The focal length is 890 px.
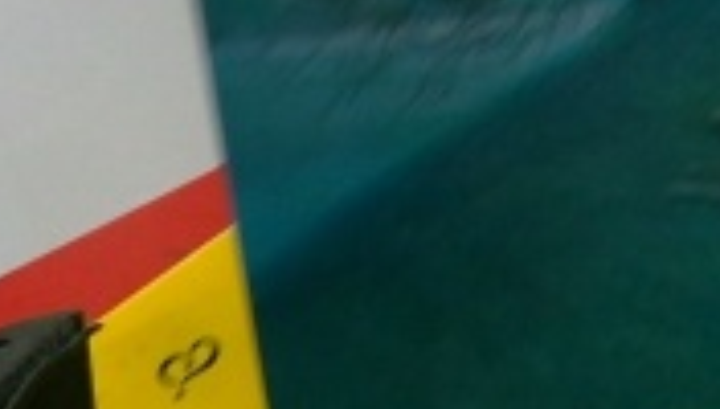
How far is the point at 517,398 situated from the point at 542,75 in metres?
0.036

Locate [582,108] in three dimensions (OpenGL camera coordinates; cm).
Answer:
(2.4, 1.0, -9.4)

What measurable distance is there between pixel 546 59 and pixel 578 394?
38mm

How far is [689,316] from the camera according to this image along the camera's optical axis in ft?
0.319

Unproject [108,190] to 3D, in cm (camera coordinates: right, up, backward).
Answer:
(-5.1, 0.3, -18.6)

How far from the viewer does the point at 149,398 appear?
11.6 centimetres

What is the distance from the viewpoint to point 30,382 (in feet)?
0.253

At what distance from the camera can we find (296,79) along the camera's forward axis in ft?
0.315

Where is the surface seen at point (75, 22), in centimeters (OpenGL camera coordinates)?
(-7.0, 4.4, -22.6)

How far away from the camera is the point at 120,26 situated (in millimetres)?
222

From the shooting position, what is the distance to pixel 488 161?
0.314 ft

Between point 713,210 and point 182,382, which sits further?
point 182,382

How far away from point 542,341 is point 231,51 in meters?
0.046

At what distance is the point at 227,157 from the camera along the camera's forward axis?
98 mm

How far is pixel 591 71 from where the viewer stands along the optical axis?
9.4 cm

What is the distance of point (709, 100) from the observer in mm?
93

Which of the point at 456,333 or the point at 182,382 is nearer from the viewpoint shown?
the point at 456,333

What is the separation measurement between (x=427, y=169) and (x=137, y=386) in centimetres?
5.1

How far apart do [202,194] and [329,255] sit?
70mm
